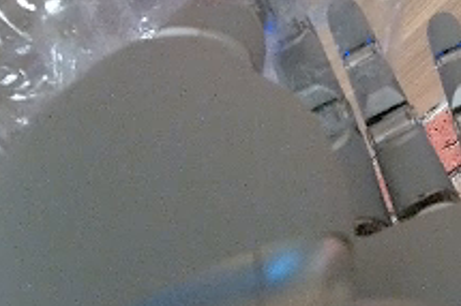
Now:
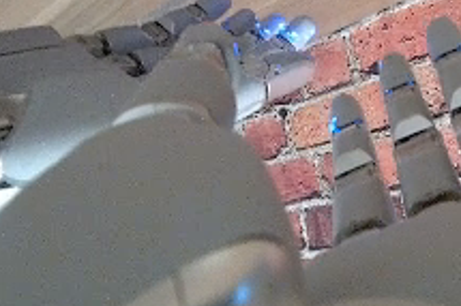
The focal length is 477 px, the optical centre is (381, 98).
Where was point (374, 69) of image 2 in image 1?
hidden
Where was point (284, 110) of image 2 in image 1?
hidden
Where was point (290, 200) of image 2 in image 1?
out of view
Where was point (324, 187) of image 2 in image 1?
out of view
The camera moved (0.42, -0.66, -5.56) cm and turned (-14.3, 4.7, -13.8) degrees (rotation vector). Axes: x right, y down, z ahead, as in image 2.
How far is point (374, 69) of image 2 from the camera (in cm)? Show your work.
Same point in image 1: hidden, so can't triangulate
Depth ≈ 60.8 cm
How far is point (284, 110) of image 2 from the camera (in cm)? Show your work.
Same point in image 1: hidden, so can't triangulate
Depth ≈ 70.5 cm
